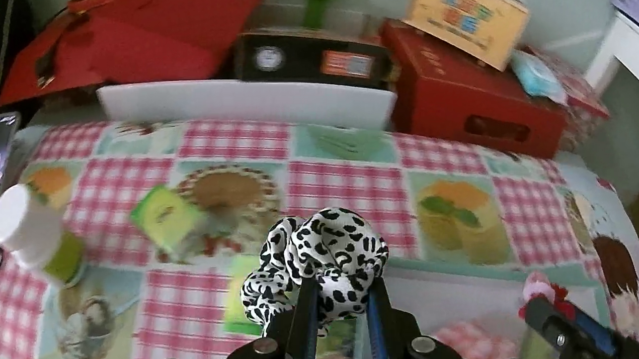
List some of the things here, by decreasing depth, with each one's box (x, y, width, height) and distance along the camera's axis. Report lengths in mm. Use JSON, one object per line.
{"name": "red cardboard box", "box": [381, 20, 185, 138], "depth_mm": 406}
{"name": "black box", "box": [235, 29, 157, 60], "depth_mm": 326}
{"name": "yellow-green packet", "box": [130, 185, 78, 76], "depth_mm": 231}

